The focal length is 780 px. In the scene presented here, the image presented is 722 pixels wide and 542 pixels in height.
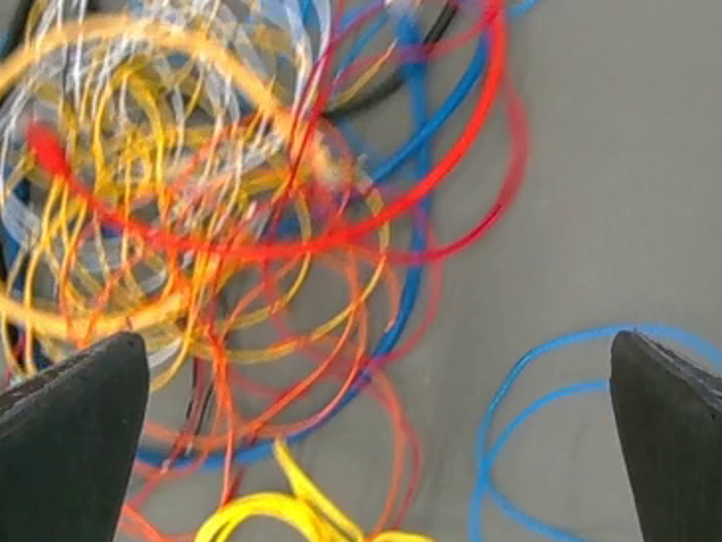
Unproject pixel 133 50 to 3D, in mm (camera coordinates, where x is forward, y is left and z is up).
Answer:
(397, 116, 113)

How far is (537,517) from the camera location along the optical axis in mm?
333

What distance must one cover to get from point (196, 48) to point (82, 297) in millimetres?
134

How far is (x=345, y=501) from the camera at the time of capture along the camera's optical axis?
0.350 meters

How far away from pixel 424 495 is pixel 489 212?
13.1 cm

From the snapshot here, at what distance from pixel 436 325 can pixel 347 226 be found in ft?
0.205

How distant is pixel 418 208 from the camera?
36.5 centimetres

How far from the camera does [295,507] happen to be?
1.145ft

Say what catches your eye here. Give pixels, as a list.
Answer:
- thin blue wire (548, 396)

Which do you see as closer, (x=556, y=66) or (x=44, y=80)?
(x=556, y=66)

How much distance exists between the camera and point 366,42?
38.4 centimetres

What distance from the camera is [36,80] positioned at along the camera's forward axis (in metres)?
0.410

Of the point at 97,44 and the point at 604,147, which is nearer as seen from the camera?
the point at 604,147

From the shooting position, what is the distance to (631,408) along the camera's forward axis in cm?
13.6

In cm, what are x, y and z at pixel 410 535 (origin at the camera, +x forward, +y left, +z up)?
(34.2, -2.2, -11.5)

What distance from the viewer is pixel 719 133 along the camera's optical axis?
13.58 inches

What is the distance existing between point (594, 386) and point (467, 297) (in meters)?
0.068

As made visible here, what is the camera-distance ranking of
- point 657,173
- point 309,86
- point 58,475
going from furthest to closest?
point 309,86 → point 657,173 → point 58,475
